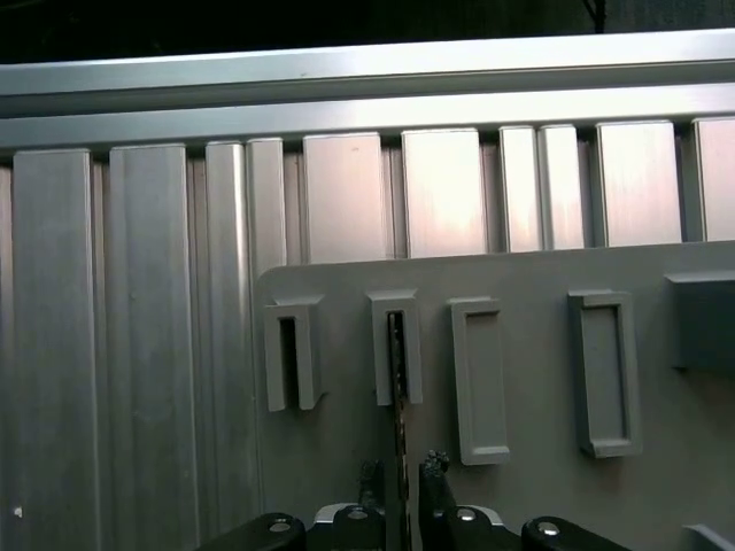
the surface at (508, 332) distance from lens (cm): 17
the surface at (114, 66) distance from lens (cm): 18
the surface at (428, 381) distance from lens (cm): 17
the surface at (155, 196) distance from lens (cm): 18
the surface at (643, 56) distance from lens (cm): 18
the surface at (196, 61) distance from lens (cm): 18
